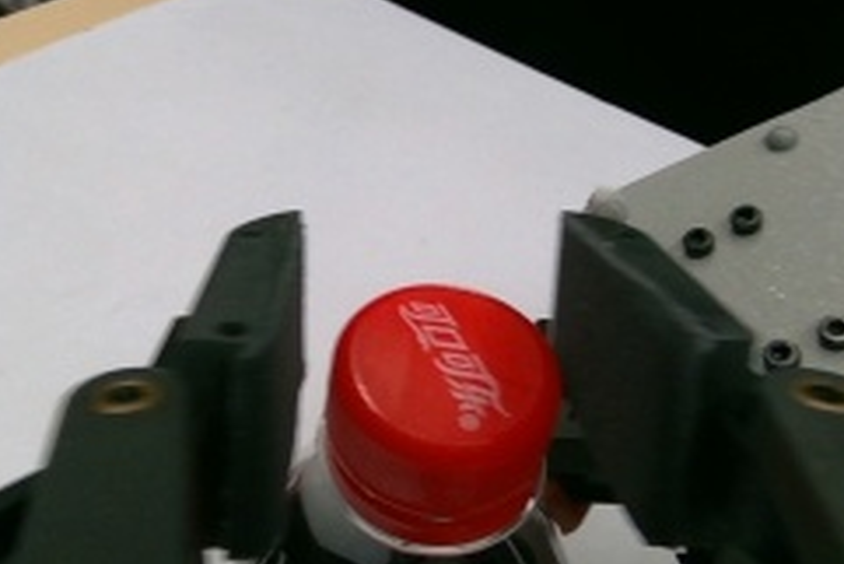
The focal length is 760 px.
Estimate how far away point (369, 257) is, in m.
0.394
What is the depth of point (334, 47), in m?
0.534
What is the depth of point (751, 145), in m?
0.117
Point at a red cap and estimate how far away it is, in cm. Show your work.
Location: (443, 401)
Edge pixels: (406, 540), (468, 292)
Size in pixels = √((468 − 406)² + (540 − 292)²) = 256 px
Physical size ≈ 3.2 cm
Depth = focal length × physical size / size in pixels = 760 × 3.2 / 256 = 9.5 cm
